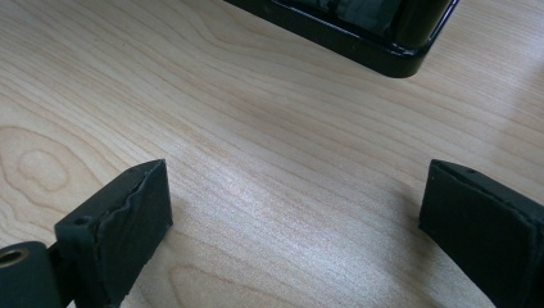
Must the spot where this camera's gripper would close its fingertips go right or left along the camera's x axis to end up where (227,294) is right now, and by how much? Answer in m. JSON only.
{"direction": "left", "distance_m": 0.022}

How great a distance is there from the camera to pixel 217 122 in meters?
0.116

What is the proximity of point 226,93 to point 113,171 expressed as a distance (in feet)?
0.182

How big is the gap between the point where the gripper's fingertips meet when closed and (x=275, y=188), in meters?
0.014

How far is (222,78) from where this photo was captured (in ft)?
0.419

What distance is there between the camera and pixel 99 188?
0.103m

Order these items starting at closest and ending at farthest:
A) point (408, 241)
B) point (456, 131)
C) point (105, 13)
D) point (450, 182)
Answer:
point (450, 182), point (408, 241), point (456, 131), point (105, 13)

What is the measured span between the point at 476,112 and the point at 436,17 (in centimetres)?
4.3

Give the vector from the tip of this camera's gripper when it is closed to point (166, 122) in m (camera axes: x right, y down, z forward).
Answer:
(-0.053, -0.020, 0.004)

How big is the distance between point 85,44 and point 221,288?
13.5 cm

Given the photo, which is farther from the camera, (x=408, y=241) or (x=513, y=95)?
(x=513, y=95)

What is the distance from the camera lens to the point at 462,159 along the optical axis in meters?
0.108

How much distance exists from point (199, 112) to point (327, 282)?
0.269 feet

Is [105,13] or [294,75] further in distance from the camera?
[105,13]

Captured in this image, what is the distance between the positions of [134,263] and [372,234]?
0.073m

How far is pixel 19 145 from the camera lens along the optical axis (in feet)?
0.367

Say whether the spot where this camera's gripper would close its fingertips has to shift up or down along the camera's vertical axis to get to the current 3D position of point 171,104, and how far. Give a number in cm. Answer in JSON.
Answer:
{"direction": "up", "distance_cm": 2.8}

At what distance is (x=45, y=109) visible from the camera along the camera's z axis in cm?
12.0

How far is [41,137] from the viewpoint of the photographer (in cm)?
11.4

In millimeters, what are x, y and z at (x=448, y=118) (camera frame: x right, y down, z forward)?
(75, -15, 117)

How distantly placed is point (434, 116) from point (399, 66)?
27 millimetres

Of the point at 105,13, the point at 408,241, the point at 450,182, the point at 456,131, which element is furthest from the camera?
the point at 105,13

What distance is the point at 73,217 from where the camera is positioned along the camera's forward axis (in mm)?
55

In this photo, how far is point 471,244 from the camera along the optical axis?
0.069 m

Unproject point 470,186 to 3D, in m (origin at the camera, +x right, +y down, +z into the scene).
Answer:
(0.049, 0.008, 0.068)

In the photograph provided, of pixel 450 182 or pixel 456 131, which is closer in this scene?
pixel 450 182

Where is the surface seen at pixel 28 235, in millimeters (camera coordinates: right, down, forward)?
(-83, 28, 95)
